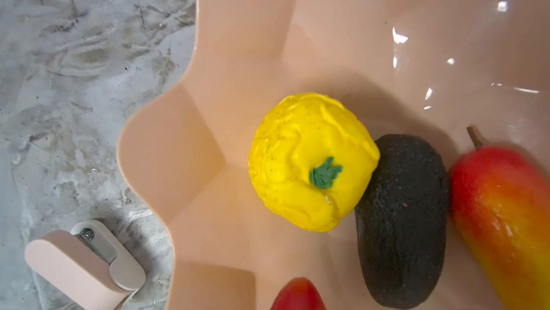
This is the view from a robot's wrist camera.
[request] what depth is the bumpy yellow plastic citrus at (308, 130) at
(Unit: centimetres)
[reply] Looks like 10.8 centimetres.
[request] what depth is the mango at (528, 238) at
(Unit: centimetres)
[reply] Looks like 11.4 centimetres.
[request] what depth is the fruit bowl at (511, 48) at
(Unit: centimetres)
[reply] Looks like 13.2 centimetres.
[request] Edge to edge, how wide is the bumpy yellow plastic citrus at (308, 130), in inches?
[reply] Just about 2.3 inches.
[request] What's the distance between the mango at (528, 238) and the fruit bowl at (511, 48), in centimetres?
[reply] roughly 9.1 centimetres
